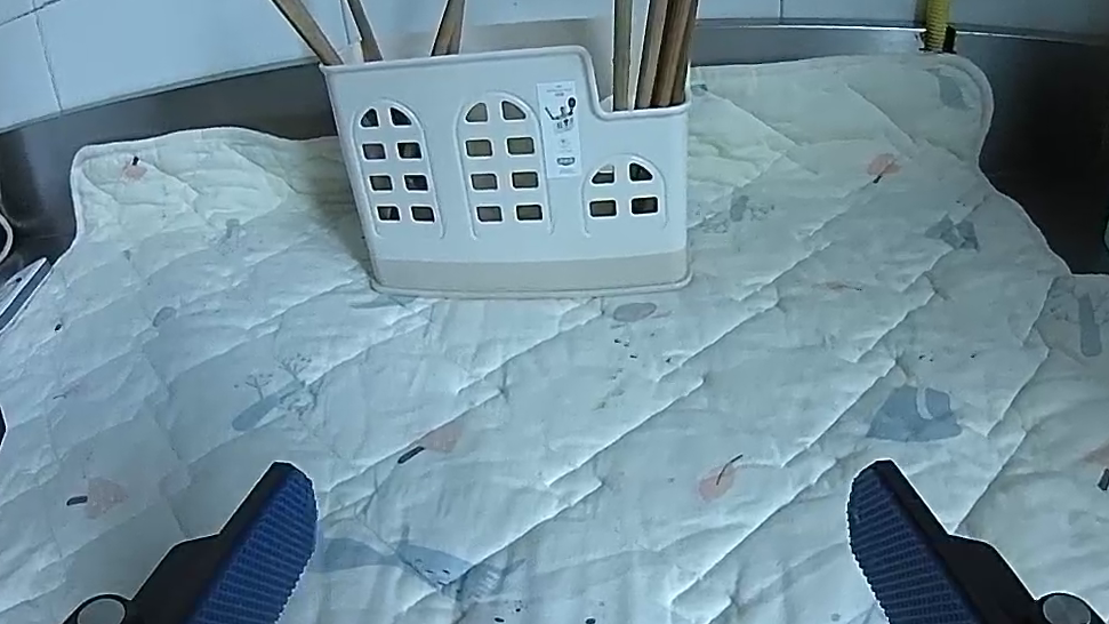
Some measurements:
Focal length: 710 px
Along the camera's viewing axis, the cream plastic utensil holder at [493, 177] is 37 cm out.
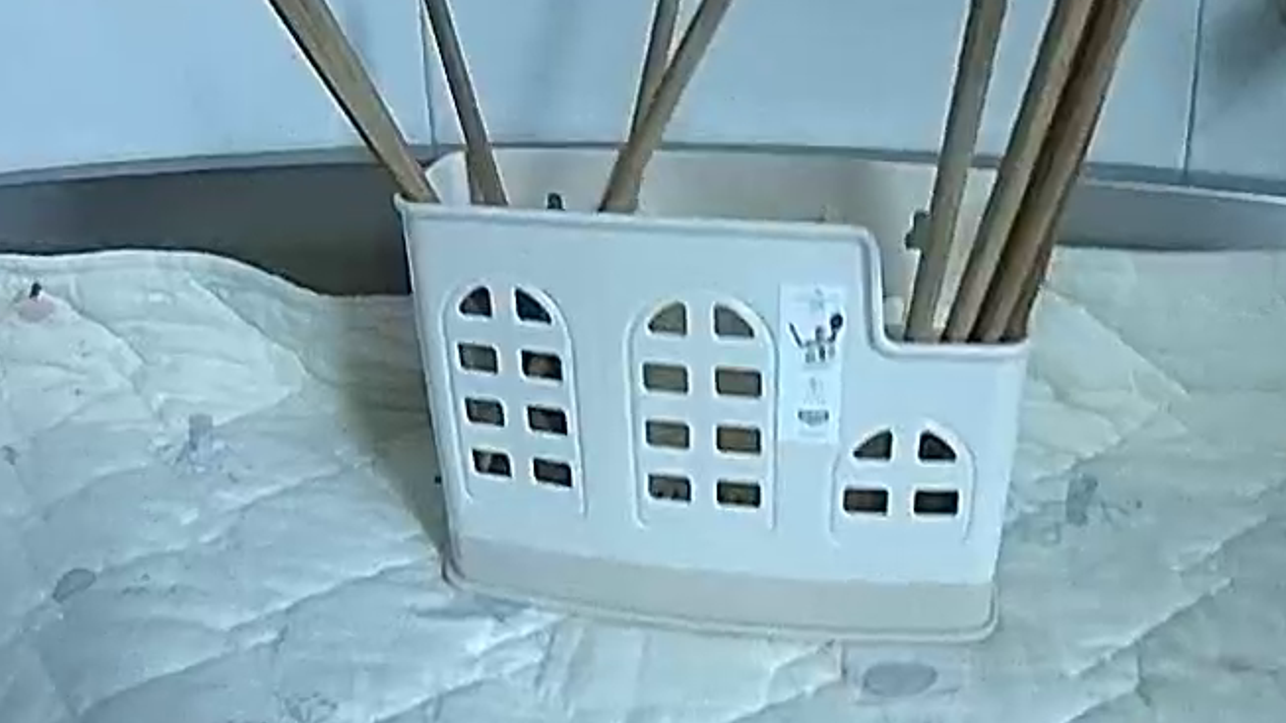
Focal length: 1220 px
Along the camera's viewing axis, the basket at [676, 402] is 36 cm out.
